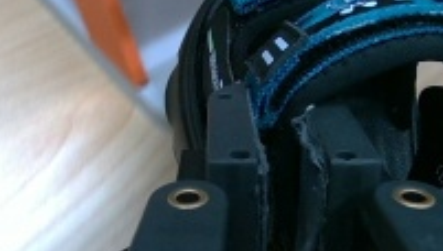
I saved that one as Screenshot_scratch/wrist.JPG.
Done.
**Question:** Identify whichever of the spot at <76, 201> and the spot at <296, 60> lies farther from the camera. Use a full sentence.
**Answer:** Out of the spot at <76, 201> and the spot at <296, 60>, the one further from the camera is the spot at <76, 201>.

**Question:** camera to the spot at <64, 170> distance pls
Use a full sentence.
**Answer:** The depth at the spot at <64, 170> is 209 mm.

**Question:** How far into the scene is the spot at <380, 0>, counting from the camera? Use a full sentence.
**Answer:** The spot at <380, 0> has a depth from the camera of 107 mm.

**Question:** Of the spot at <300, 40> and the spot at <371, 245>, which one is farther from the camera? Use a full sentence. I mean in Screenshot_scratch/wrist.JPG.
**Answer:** Between the spot at <300, 40> and the spot at <371, 245>, the one that lies farther from the camera is the spot at <300, 40>.

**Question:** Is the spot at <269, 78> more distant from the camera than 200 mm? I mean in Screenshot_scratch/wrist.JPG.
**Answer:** no

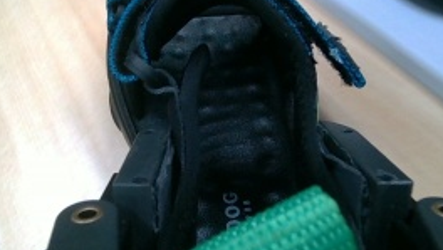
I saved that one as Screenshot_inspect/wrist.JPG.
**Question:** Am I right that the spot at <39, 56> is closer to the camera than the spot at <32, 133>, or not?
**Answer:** no

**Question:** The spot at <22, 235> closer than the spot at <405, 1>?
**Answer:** yes

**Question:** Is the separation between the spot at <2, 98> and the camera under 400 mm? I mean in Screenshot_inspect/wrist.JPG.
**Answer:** yes

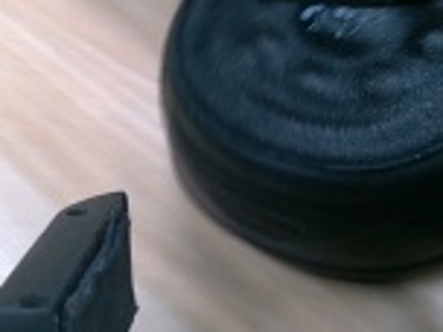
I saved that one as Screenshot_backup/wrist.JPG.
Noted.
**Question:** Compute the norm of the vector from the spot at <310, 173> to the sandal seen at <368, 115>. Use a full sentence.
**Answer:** distance from the spot at <310, 173> to the sandal seen at <368, 115> is roughly 12 mm

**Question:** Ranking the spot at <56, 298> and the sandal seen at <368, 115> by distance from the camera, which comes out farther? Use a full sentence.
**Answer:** From the camera's viewpoint, the farther of the spot at <56, 298> and the sandal seen at <368, 115> is the sandal seen at <368, 115>.

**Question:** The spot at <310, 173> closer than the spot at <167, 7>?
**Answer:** yes

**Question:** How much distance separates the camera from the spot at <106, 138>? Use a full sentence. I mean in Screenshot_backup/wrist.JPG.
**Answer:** Measured from the camera, the spot at <106, 138> is 141 mm away.

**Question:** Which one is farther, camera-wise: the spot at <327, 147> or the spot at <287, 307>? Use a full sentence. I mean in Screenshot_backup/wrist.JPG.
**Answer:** Of the spot at <327, 147> and the spot at <287, 307>, the one with the larger depth is the spot at <287, 307>.

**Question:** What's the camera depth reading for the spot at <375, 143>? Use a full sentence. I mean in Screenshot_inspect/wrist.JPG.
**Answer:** The z-distance from the camera to the spot at <375, 143> is 172 mm.

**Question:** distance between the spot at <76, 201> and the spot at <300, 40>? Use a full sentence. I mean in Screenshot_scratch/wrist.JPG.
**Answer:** The segment joining the spot at <76, 201> and the spot at <300, 40> has a length of 135 mm.

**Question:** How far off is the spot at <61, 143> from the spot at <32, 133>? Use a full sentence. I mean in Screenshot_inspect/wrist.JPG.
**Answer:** The 3D distance between the spot at <32, 133> and the spot at <61, 143> comes to 18 mm.

